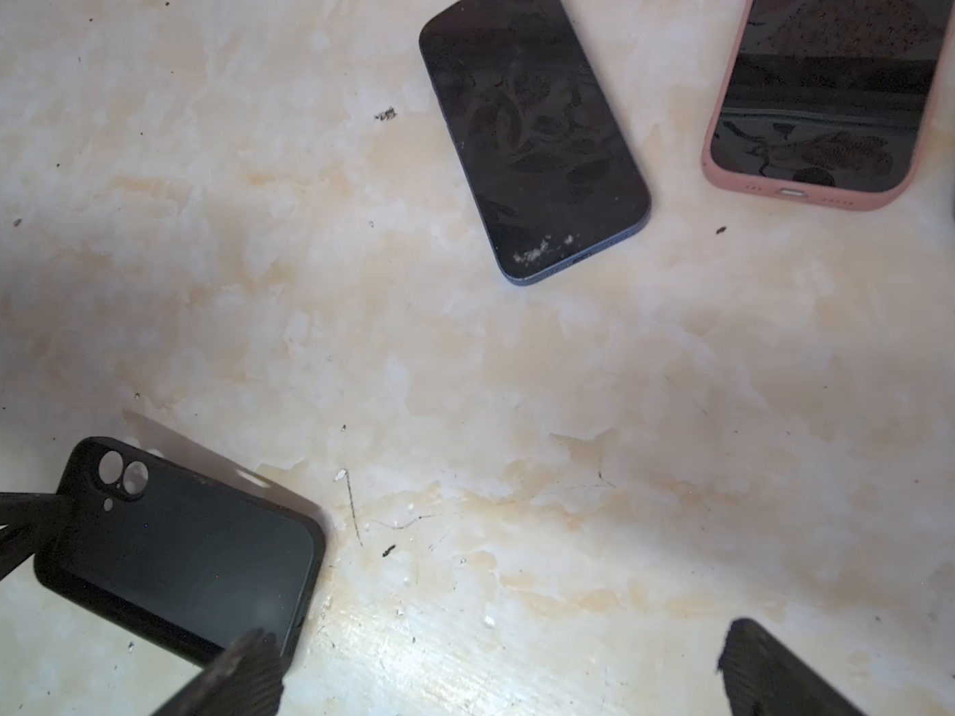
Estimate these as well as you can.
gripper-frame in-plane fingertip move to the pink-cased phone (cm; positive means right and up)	(+12.8, +9.9)
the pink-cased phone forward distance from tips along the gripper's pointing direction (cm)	14.1
